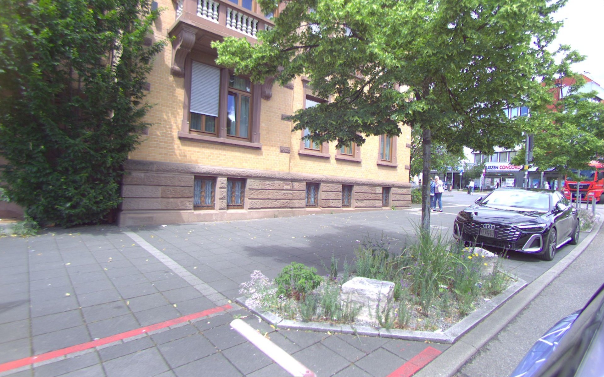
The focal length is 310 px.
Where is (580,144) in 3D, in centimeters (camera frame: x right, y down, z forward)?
(1033, -143, 1144)

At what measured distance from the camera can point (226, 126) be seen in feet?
31.1

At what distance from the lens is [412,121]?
12.7 ft

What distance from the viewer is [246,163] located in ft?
32.3

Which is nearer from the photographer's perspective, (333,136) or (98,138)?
(333,136)

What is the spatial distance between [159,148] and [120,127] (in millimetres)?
1407

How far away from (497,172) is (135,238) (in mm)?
57982

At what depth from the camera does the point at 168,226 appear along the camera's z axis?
786cm

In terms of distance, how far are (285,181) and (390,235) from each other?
4.05 meters

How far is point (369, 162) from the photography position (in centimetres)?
1392

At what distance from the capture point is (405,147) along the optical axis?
51.3 feet

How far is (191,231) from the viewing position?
24.4 feet

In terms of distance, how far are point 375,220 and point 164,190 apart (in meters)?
6.80

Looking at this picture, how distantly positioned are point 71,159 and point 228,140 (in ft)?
12.8

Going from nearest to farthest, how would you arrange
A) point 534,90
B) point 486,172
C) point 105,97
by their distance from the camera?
point 534,90
point 105,97
point 486,172

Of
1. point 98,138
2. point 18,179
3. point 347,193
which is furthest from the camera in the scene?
point 347,193

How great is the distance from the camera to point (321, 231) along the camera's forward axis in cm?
824

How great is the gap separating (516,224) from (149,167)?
843 centimetres

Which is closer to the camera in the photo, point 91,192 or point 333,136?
point 333,136

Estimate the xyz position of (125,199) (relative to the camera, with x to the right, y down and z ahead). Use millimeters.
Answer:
(-4190, 355, 7577)

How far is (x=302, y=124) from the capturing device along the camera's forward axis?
4309mm

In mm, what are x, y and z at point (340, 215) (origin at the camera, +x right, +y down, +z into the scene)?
(1576, 1073, 11598)

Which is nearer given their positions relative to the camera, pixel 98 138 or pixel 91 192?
pixel 91 192
